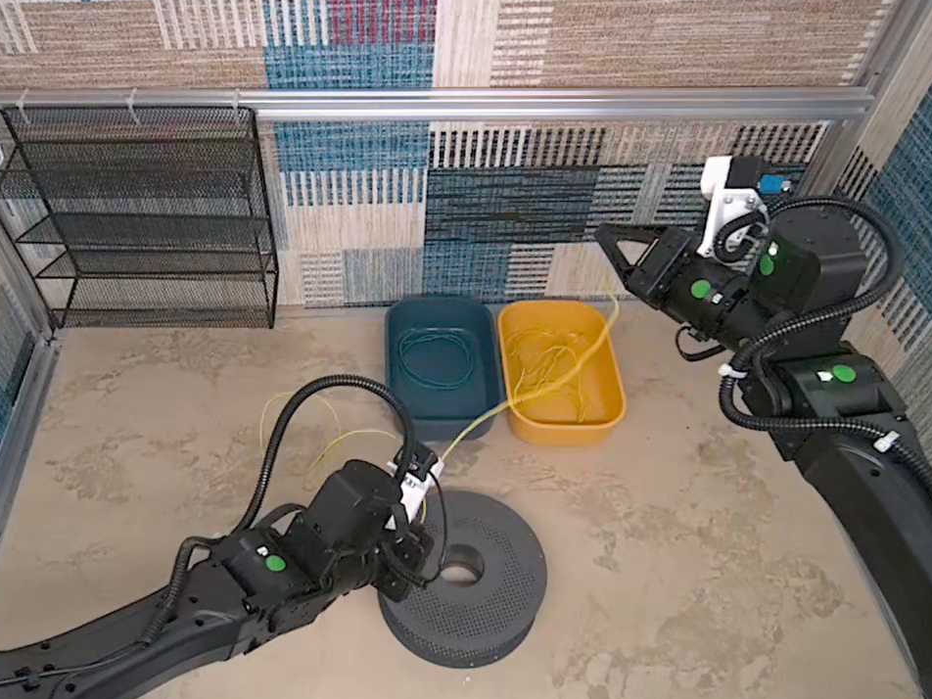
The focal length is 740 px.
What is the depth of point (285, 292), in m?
1.245
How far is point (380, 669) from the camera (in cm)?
85.6
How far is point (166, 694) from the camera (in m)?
0.847
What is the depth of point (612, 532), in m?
0.977
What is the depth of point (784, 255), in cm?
53.7
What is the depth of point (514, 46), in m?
0.945
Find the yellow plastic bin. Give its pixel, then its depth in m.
(561, 363), 1.131 m
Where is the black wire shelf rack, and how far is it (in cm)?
(116, 215), 112.2 cm
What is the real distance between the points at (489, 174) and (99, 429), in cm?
68.4
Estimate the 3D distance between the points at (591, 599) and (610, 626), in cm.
3.6
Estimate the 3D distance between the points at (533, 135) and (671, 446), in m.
0.482
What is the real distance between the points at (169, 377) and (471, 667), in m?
0.624
